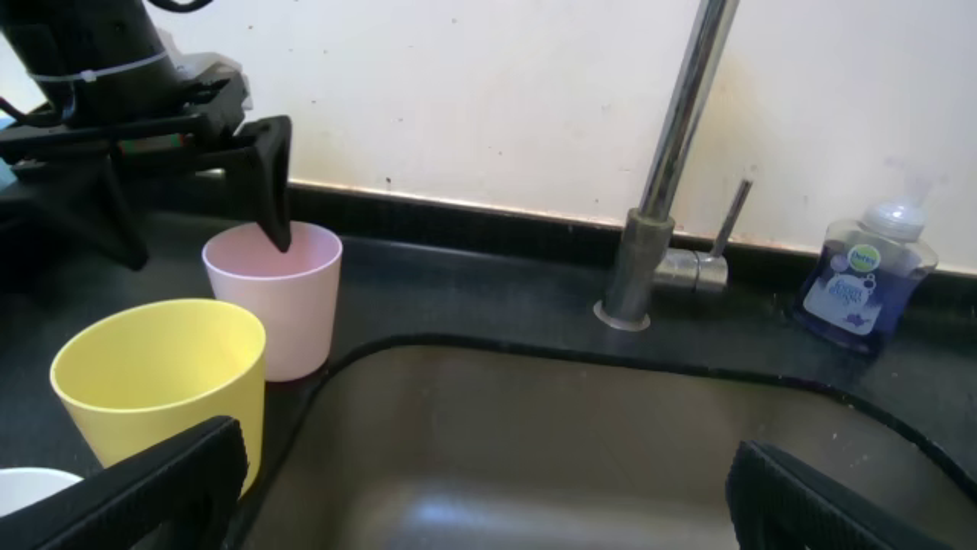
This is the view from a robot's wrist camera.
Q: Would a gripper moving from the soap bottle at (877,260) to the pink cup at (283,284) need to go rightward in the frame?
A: no
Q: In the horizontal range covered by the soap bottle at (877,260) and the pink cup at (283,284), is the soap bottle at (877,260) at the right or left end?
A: right
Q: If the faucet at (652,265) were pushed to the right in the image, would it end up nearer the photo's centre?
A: no
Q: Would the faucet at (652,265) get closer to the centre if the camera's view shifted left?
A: no
